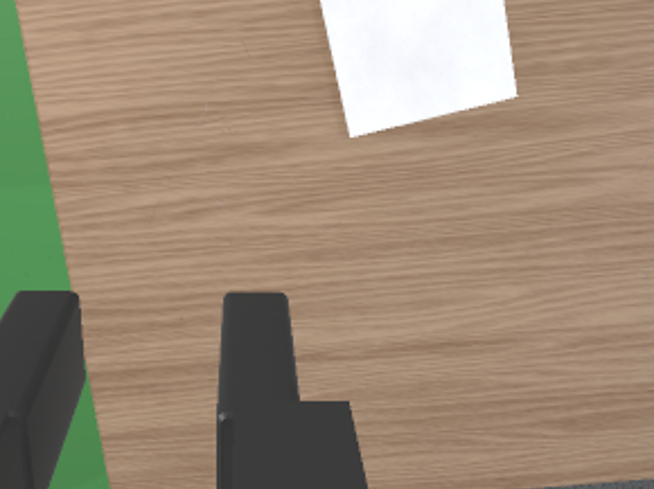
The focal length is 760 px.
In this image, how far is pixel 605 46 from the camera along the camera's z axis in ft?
1.358

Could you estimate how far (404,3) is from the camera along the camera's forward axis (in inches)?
15.36

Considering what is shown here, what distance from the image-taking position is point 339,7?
388 millimetres

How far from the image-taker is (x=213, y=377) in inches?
18.50

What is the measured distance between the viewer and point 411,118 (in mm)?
415

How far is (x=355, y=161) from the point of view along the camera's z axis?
1.393ft

